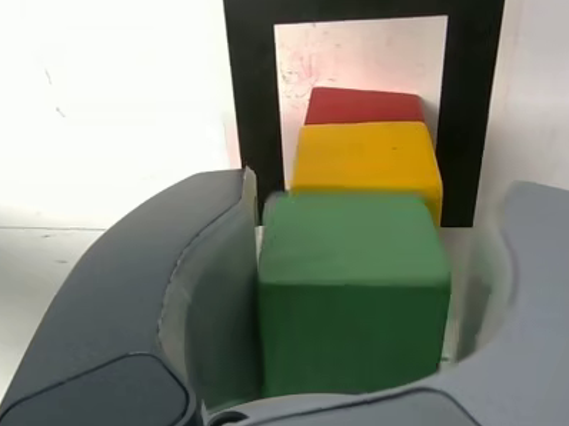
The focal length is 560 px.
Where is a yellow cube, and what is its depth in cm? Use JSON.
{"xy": [388, 155], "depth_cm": 16.6}
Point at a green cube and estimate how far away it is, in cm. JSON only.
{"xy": [356, 340], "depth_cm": 11.4}
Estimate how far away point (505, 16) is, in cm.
19.1
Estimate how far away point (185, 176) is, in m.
0.247
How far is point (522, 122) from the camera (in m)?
0.210
